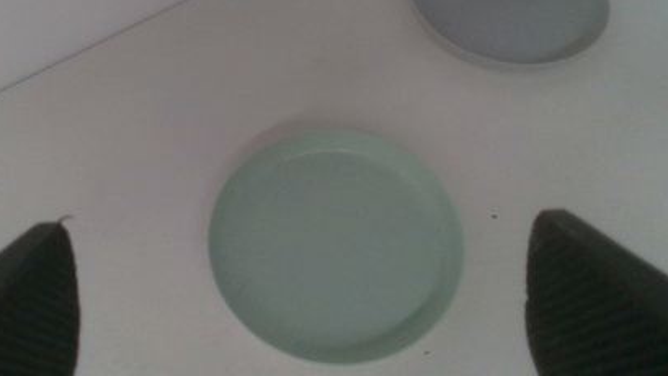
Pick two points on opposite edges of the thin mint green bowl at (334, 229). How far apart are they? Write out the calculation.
True size ~ 18.9 cm
Edges: (209, 247), (461, 247)
Size in pixels = 461 - 209 = 252 px
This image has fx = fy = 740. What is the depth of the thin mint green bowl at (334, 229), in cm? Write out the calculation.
Depth = focal length * true size / size in pixels = 740 * 18.9 / 252 = 55.5 cm
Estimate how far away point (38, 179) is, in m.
0.612
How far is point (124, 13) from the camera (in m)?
0.706
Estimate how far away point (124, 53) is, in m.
0.701
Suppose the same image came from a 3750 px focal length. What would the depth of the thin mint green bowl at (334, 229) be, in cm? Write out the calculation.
Depth = focal length * true size / size in pixels = 3750 * 18.9 / 252 = 281.2 cm
